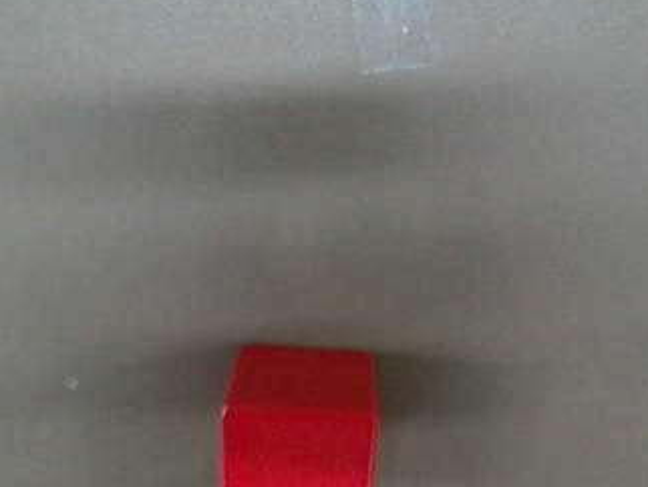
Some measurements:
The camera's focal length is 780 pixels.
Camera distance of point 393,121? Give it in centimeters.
25.6 cm
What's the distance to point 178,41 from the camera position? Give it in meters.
0.249 m
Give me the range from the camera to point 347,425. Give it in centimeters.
23.8 cm
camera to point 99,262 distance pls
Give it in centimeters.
27.1 cm
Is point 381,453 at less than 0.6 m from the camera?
Yes
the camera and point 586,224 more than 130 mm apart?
Yes
